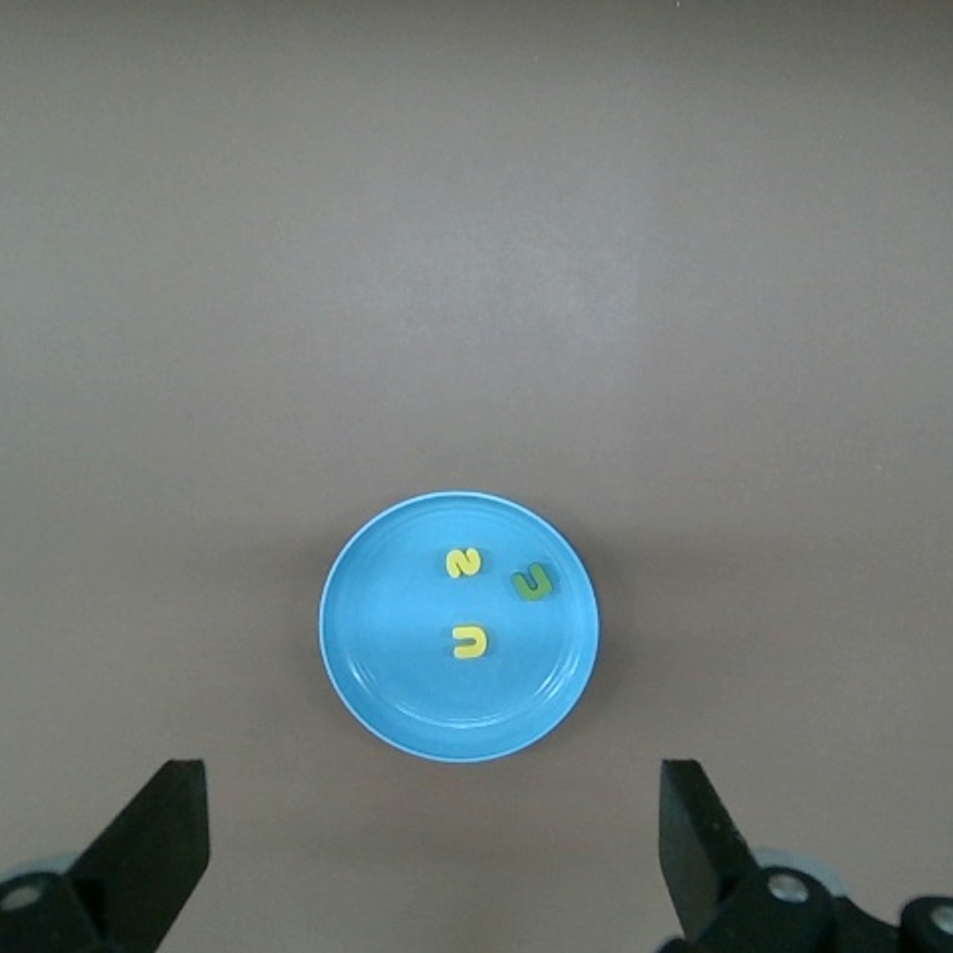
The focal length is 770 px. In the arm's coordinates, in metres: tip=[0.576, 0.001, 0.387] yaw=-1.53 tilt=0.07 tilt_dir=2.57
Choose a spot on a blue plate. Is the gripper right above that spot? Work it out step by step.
Blue plate: pixel (459, 654)
Where the gripper would land: (491, 497)
Error right in the image: about -0.025 m
Error up in the image: about -0.117 m
Image right, in the arm's axes = (cos(yaw), sin(yaw)) = (cos(-1.53), sin(-1.53)) = (0.041, -0.999)
Image up, in the arm's axes = (-sin(yaw), cos(yaw)) = (0.999, 0.041)
Move = error right * image right + error up * image up = -0.025 * (0.041, -0.999) + (-0.117) * (0.999, 0.041) = (-0.118, 0.020) m
Target = tip + move = (0.576, 0.001) + (-0.118, 0.020) = (0.458, 0.021) m
Distance to move = sqrt((-0.118)^2 + 0.020^2) = 0.120 m
Lined up (within 0.02 m)? 0.120 >= 0.02, so no
